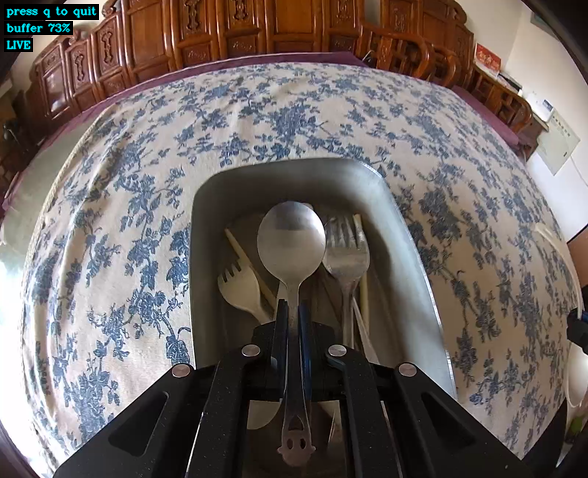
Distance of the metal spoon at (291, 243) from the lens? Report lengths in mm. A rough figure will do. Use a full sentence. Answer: The metal spoon at (291, 243) sits 140 millimetres from the camera.
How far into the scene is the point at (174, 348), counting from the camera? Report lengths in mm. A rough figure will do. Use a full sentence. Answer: The camera is separated from the point at (174, 348) by 134 millimetres.
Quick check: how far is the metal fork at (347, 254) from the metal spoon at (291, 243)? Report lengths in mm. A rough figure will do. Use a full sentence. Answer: Taking depth into account, the metal fork at (347, 254) and the metal spoon at (291, 243) are 37 millimetres apart.
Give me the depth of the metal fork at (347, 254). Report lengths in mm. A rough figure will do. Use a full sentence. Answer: The metal fork at (347, 254) has a depth from the camera of 142 millimetres.
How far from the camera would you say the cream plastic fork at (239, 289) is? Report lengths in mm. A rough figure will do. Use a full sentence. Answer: The distance between the lens and the cream plastic fork at (239, 289) is 134 millimetres.
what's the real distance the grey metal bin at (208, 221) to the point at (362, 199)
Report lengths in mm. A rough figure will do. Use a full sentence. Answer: The distance of the grey metal bin at (208, 221) from the point at (362, 199) is about 113 millimetres.
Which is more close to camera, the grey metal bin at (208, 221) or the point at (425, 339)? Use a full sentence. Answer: Of the grey metal bin at (208, 221) and the point at (425, 339), the shallower in depth is the point at (425, 339).
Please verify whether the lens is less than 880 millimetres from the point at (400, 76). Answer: yes
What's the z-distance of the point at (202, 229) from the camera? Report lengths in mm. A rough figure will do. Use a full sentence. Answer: The z-distance from the camera to the point at (202, 229) is 130 millimetres.
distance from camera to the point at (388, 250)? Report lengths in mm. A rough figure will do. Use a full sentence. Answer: From the viewpoint of this photo, the point at (388, 250) is 145 millimetres away.
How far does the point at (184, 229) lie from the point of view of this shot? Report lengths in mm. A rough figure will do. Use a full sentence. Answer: The z-distance from the camera to the point at (184, 229) is 179 millimetres.
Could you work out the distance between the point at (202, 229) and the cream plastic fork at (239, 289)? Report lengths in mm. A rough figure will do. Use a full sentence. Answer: The distance of the point at (202, 229) from the cream plastic fork at (239, 289) is about 43 millimetres.
